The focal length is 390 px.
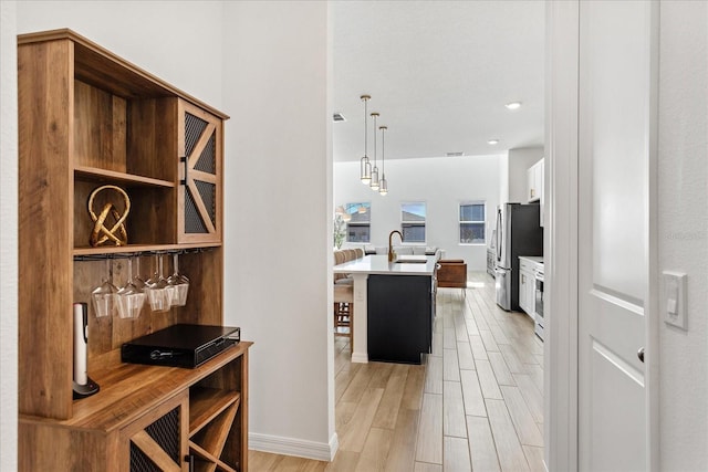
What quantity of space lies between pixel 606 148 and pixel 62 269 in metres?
1.80

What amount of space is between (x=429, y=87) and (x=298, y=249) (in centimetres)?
305

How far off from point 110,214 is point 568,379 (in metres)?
2.03

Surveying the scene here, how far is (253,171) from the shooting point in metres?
2.19

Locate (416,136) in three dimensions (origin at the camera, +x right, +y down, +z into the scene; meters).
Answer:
(1.08, -1.71, 6.74)

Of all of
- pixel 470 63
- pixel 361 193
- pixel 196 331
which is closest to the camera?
pixel 196 331

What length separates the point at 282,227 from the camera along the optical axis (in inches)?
84.5

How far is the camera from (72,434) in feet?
3.40

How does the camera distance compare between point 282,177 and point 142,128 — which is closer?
point 142,128

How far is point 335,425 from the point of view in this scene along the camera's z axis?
2490mm

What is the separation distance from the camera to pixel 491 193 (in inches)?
425

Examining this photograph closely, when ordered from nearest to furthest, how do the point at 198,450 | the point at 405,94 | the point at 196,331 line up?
the point at 198,450
the point at 196,331
the point at 405,94

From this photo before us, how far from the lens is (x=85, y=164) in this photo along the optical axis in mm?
1401

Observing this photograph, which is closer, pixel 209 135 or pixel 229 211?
pixel 209 135

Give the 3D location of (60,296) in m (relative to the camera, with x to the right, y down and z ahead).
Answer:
(-0.80, 0.16, 1.06)

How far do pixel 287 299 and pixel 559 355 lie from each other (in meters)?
1.36

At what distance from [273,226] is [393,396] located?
1641 mm

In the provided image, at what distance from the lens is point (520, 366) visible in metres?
3.60

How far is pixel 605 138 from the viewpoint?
1.44m

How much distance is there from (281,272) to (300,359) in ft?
1.60

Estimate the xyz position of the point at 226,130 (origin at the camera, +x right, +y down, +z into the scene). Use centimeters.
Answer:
(-72, -60, 222)

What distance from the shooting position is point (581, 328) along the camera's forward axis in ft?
5.50
